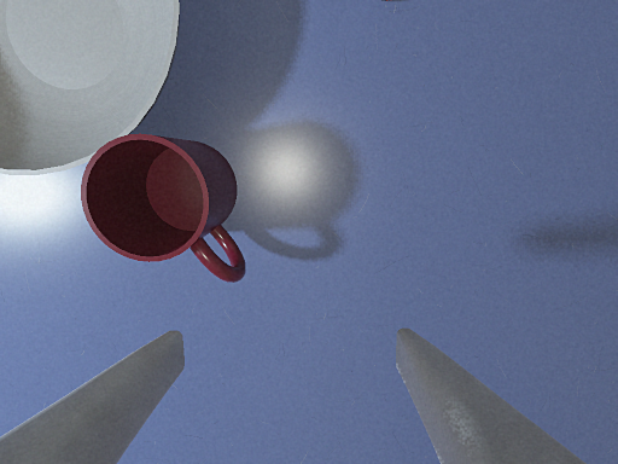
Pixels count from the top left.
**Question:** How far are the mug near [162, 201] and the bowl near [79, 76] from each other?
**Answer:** Somewhere around 101mm.

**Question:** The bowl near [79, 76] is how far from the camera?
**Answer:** That's 255mm.

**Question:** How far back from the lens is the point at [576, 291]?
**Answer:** 289mm or so.

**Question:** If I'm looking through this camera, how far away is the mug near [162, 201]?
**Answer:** 272mm or so.

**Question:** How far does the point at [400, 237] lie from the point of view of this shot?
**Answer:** The point at [400, 237] sits about 281mm away.

